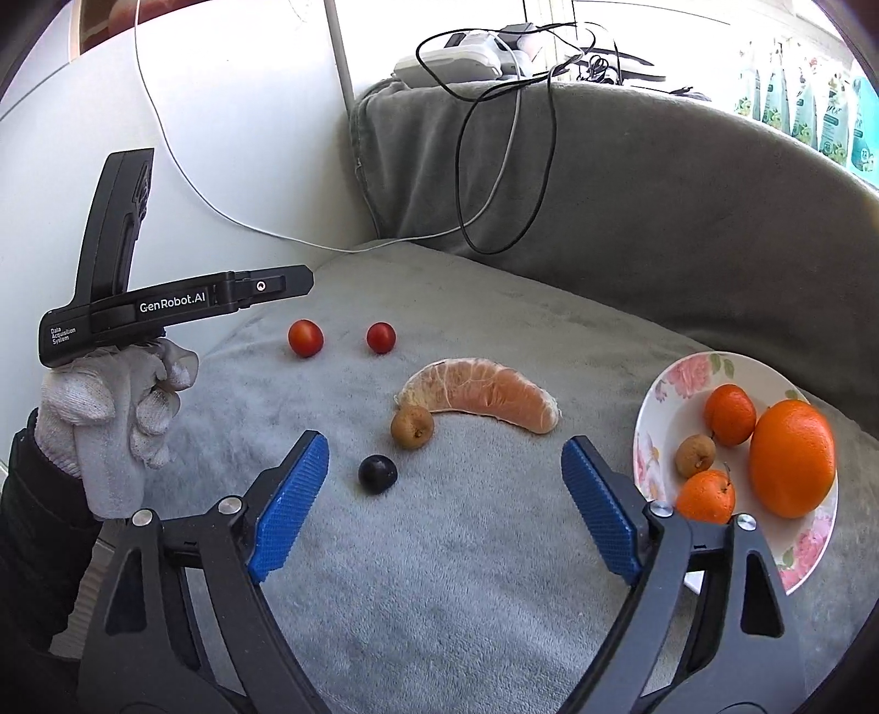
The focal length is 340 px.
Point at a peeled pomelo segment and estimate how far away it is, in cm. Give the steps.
Position in the image: (484, 393)
Edge pixels: (410, 377), (556, 405)
Size in the image = √((556 - 410)² + (405 - 377)²) = 149 px
True size ≈ 10.2 cm
Depth = focal length × true size / size in the image = 340 × 10.2 / 149 = 23.3 cm
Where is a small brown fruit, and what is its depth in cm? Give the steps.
Position in the image: (412, 427)
Edge pixels: (411, 450), (413, 405)
Size in the image = √((413 - 411)² + (450 - 405)²) = 45 px
True size ≈ 2.9 cm
Depth = focal length × true size / size in the image = 340 × 2.9 / 45 = 21.9 cm
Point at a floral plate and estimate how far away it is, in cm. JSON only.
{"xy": [693, 374], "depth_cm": 18.5}
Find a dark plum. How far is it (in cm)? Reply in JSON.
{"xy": [378, 474], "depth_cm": 18.8}
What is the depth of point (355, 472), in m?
0.20
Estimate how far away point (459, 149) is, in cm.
28.2
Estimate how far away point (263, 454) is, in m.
0.22
